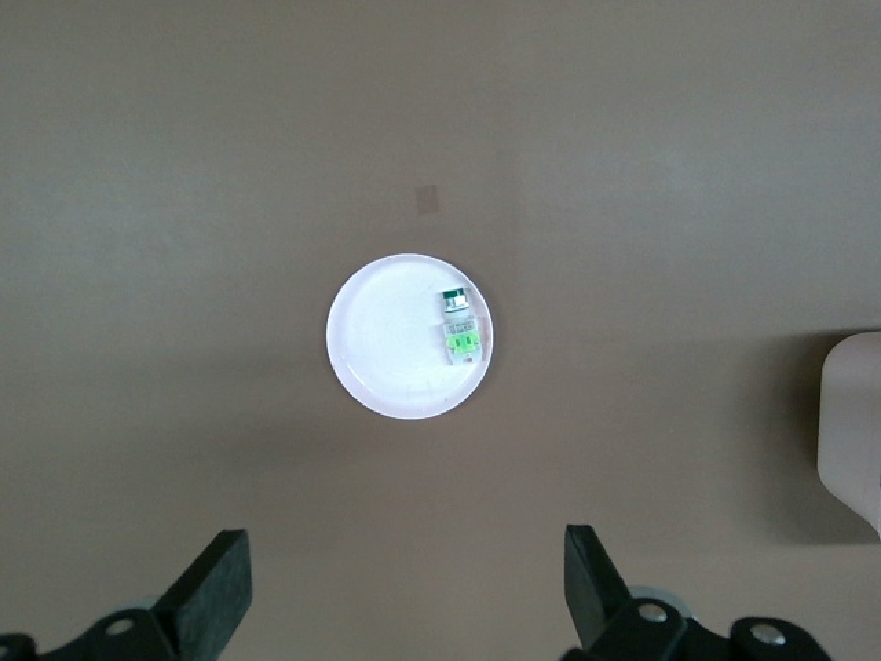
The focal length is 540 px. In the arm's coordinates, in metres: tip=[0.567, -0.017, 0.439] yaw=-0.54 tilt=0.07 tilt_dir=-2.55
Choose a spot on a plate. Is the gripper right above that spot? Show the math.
Plate: at (387, 344)
Where the gripper would land: (447, 334)
Gap right in the picture ≈ -0.068 m
Gap up in the picture ≈ -0.014 m
Picture right, in the arm's axes = (cos(yaw), sin(yaw)) = (cos(-0.54), sin(-0.54)) = (0.858, -0.514)
Picture up, in the arm's axes = (-sin(yaw), cos(yaw)) = (0.514, 0.858)
Move = gap right × picture right + gap up × picture up = -0.068 × (0.858, -0.514) + (-0.014) × (0.514, 0.858) = (-0.066, 0.023) m
Goal = tip + move = (0.567, -0.017) + (-0.066, 0.023) = (0.501, 0.006) m
Distance to move = √((-0.066)² + 0.023²) = 0.070 m
Lined up (within 0.02 m)? 0.070 ≥ 0.02, so no
